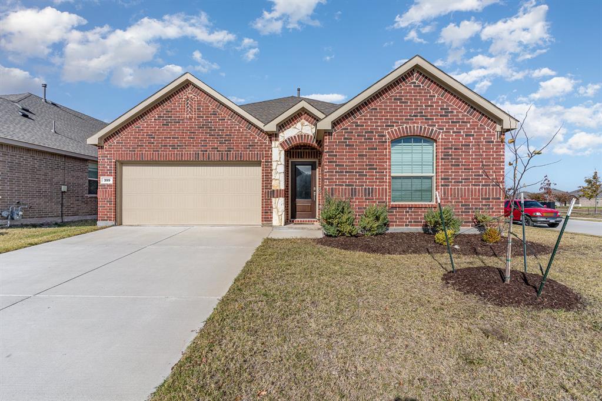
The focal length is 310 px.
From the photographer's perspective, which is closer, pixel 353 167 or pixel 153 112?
pixel 353 167

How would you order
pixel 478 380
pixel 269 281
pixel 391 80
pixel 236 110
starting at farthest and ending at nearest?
pixel 236 110 → pixel 391 80 → pixel 269 281 → pixel 478 380

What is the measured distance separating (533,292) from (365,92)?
21.7ft

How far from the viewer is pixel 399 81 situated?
9.17 m

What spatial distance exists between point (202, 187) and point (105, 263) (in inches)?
234

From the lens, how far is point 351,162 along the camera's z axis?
9.13 meters

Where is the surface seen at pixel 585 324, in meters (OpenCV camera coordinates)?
(3.10, 1.36, 3.41)

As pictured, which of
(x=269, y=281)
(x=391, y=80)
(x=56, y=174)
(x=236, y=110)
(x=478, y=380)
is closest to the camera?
(x=478, y=380)

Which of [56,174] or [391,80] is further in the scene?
[56,174]

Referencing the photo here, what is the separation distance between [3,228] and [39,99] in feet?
30.7

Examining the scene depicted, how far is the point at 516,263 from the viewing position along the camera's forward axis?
6109 mm

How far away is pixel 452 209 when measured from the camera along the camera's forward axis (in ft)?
28.9

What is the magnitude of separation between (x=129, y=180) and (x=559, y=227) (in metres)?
20.9

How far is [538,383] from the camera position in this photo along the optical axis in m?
2.44

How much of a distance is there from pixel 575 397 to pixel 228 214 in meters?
10.7

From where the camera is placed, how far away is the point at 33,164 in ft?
42.2

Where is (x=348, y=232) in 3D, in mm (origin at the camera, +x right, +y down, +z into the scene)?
(1278, 871, 8492)

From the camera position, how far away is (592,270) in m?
5.72

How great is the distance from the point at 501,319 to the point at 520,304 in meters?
0.63

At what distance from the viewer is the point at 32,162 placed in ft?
42.0

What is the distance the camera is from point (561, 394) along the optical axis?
2.32 m

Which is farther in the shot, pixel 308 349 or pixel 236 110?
pixel 236 110

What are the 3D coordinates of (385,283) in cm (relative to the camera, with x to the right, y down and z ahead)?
(129, 127, 475)
